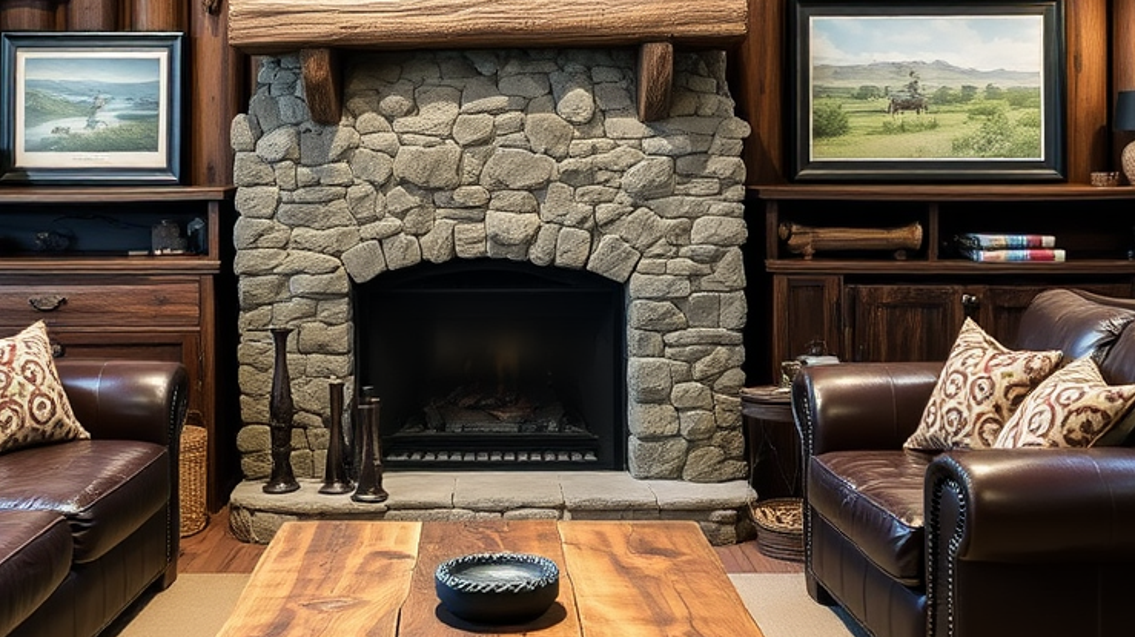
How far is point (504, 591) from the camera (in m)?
2.71
